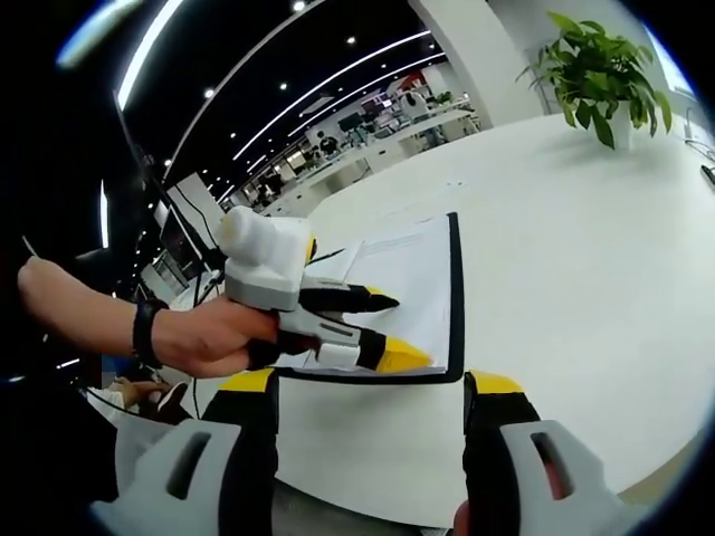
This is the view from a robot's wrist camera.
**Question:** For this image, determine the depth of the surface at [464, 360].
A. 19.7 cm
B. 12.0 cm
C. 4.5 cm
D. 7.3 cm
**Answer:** A

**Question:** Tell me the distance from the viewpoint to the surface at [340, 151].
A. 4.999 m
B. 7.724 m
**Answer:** A

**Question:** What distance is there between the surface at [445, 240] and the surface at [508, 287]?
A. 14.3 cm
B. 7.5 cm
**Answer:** A

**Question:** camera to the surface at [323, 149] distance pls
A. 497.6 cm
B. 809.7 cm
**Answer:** A

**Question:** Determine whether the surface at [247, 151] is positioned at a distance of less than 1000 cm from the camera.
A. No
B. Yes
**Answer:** B

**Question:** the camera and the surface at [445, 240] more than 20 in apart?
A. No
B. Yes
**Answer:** A

